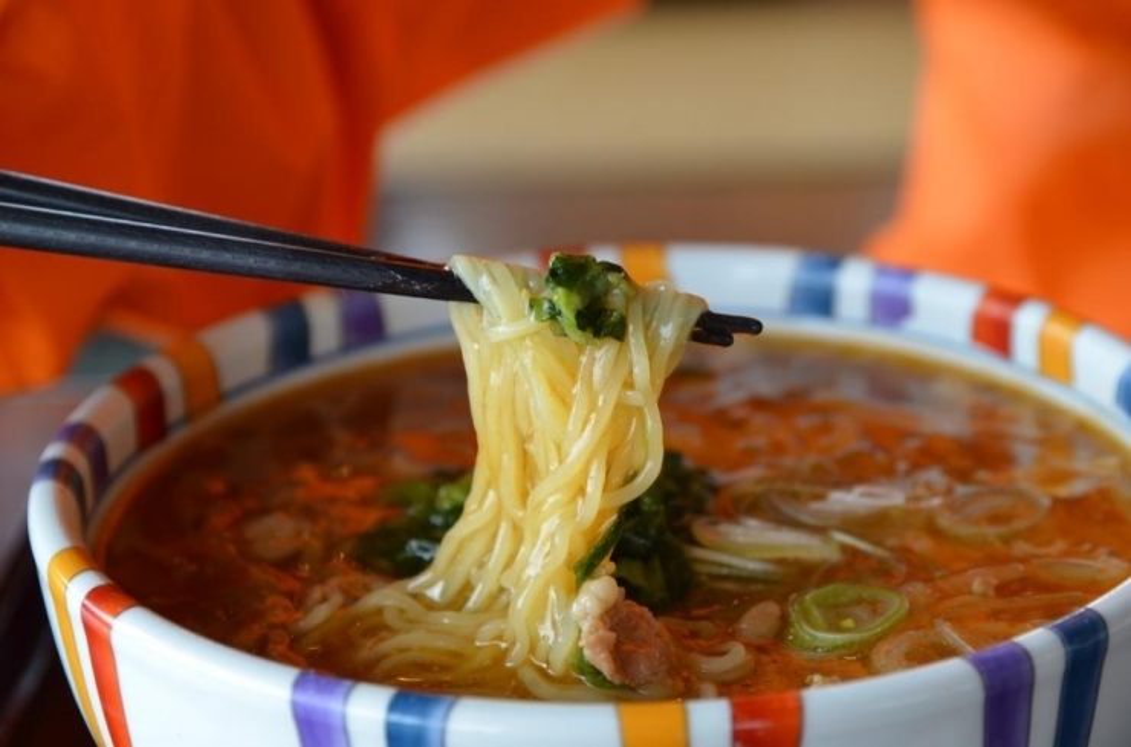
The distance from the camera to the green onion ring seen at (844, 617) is thirty-nine centimetres.
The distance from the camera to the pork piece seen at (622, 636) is thirty-seven centimetres.
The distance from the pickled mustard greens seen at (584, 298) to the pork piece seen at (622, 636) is six centimetres.
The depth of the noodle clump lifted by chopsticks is forty-one centimetres.
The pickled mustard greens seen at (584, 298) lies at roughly thirty-nine centimetres from the camera.
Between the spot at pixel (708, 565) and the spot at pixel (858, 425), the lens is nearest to the spot at pixel (708, 565).
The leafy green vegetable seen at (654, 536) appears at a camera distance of forty-one centimetres.
